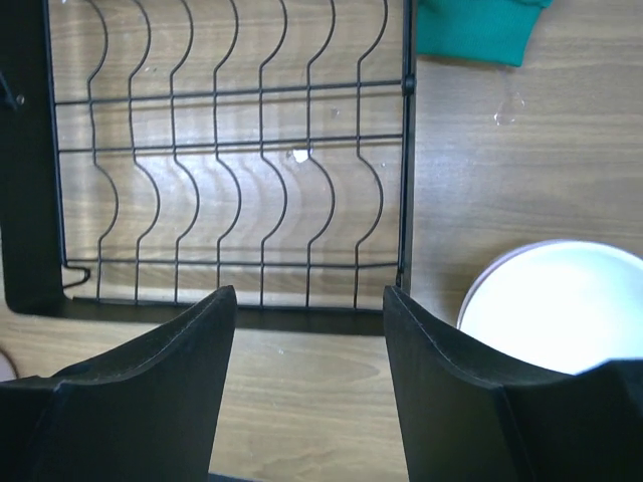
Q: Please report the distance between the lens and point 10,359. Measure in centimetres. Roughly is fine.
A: Depth: 38cm.
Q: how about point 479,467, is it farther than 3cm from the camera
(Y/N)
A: Y
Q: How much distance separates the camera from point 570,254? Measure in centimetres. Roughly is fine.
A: Estimated at 23cm.
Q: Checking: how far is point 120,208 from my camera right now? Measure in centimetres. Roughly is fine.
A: The depth is 34cm.
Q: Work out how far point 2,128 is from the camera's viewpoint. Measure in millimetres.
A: Somewhere near 280mm.
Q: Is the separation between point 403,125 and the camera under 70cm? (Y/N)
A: Y
